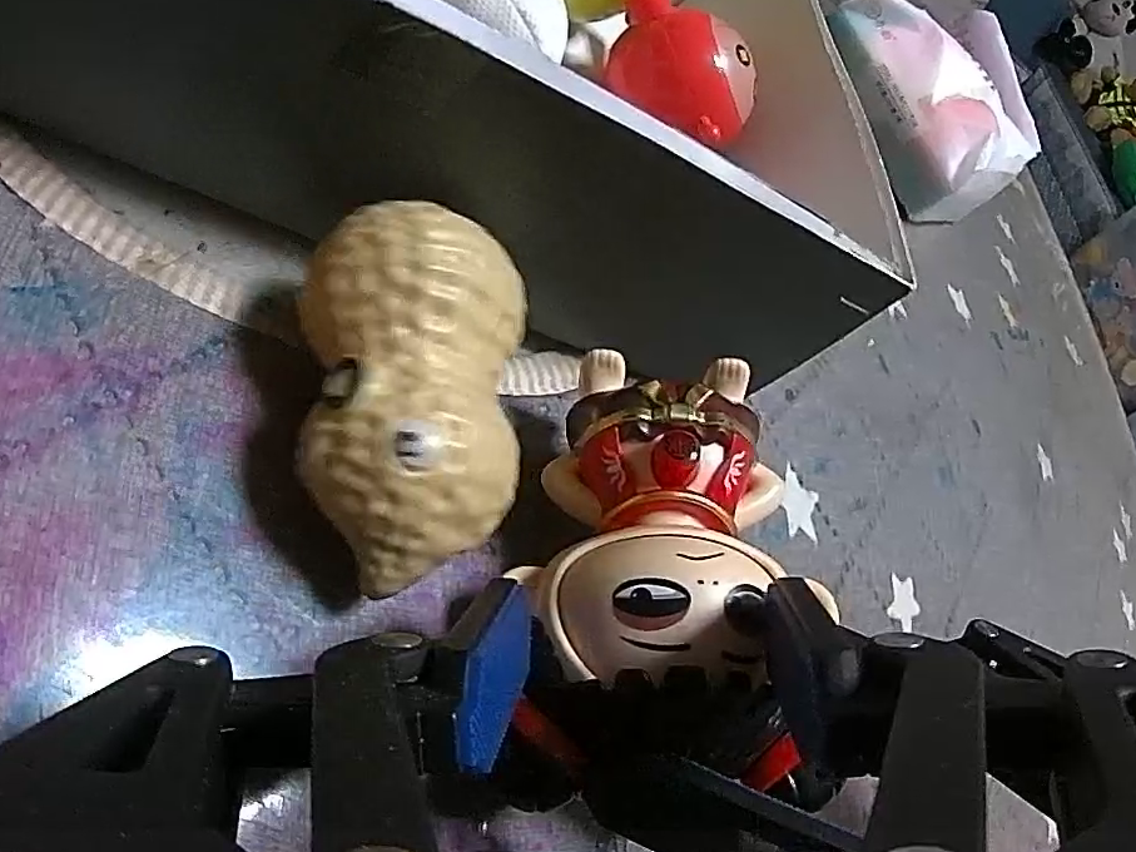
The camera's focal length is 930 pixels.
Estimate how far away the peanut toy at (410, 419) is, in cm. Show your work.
Physical size ≈ 6.9 cm
Edges: (409, 584), (412, 202)
Size in the image = √((412 − 409)² + (584 − 202)²) = 382 px
Depth = focal length × physical size ÷ size in the image = 930 × 6.9 ÷ 382 = 16.8 cm
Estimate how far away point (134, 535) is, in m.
0.141
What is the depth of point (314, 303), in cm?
16.2
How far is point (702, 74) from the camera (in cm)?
26.6
